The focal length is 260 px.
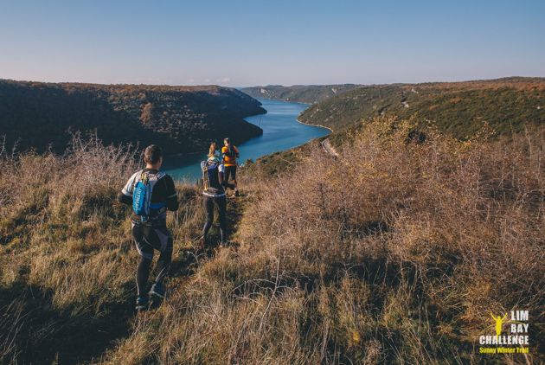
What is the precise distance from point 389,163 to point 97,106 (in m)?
71.2

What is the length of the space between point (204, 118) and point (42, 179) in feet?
247

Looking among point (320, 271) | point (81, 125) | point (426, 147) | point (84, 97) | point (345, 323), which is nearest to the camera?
point (345, 323)

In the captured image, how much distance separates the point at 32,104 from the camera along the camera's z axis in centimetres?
4928

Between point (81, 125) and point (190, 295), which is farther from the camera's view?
point (81, 125)

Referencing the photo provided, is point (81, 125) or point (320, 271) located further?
point (81, 125)

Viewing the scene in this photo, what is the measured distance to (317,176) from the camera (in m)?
5.56

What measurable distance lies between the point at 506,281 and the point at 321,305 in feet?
6.10

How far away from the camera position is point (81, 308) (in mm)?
2762

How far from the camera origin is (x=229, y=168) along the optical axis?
7.30 metres

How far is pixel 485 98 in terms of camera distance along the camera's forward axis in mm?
45219

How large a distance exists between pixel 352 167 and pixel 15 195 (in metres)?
6.94

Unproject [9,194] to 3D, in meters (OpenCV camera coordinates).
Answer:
(-5.14, 0.23, 5.15)

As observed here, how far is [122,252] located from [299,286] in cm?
277

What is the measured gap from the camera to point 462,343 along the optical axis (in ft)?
7.59

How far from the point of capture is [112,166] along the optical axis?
6.59 metres

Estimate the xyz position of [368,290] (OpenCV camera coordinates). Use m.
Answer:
(1.07, 1.20, 2.92)

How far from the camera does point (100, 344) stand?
242 centimetres

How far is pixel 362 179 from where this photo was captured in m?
5.31

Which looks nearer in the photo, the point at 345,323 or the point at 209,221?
the point at 345,323

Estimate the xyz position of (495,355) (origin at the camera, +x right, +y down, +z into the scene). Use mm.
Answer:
(1837, 1423, 2168)

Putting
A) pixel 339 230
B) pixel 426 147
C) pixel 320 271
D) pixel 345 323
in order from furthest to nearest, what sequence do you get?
pixel 426 147
pixel 339 230
pixel 320 271
pixel 345 323

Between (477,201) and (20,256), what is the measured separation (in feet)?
21.3
